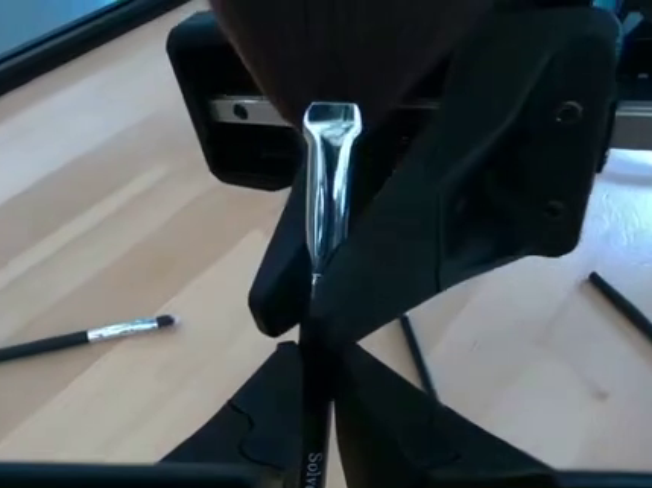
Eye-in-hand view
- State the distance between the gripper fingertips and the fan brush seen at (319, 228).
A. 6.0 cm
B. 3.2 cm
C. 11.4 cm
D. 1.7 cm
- B
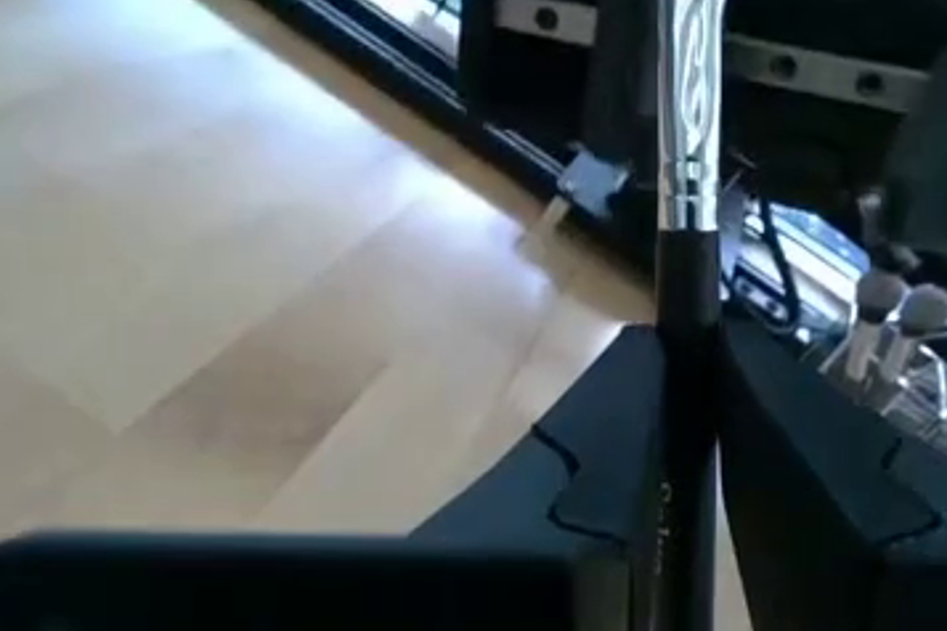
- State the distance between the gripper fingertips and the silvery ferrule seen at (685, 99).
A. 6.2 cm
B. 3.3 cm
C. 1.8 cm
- B
